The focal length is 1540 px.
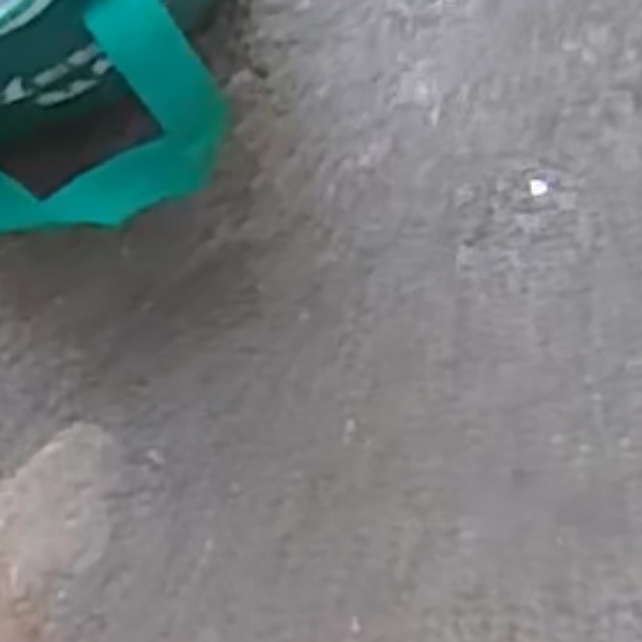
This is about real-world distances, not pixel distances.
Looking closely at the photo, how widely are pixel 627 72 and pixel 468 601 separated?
0.291m

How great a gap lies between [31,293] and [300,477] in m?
0.171

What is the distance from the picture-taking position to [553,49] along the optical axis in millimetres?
825

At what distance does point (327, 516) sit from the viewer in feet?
2.628

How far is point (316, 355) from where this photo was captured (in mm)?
813

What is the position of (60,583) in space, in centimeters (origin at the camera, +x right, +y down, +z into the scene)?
(-13.3, 13.4, 79.1)

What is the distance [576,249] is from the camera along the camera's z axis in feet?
2.685

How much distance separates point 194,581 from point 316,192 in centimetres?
21.3

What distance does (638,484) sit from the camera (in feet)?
2.643

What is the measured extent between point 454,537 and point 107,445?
0.186m

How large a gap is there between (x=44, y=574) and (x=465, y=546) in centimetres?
21.7

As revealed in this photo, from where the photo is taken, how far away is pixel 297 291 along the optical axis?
32.10 inches

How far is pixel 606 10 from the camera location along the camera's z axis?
824 mm

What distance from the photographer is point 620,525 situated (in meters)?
0.803

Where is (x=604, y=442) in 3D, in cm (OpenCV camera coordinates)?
(14.6, 6.3, 80.7)

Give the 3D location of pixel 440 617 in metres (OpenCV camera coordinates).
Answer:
(0.061, 0.152, 0.801)

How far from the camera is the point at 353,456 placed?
80.6 centimetres
